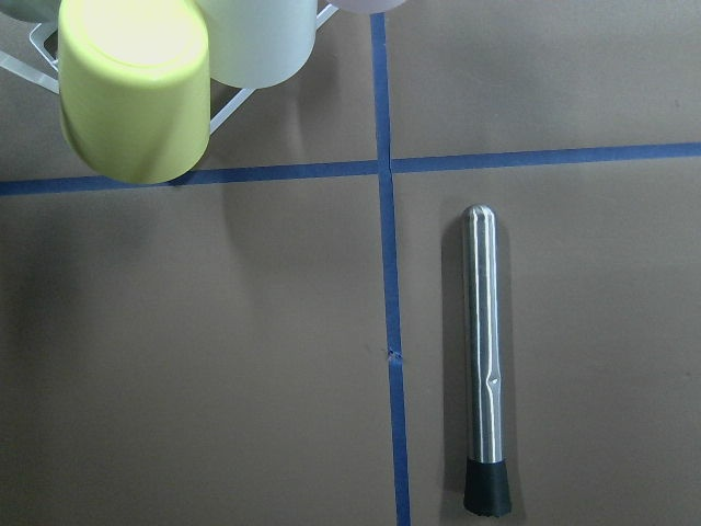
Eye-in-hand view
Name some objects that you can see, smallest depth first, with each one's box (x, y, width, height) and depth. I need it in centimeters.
yellow-green cup: [58, 0, 152, 184]; 20.8 cm
white cup: [196, 0, 122, 89]; 23.9 cm
metal muddler: [462, 205, 50, 312]; 34.2 cm
white wire mug rack: [0, 4, 338, 131]; 34.6 cm

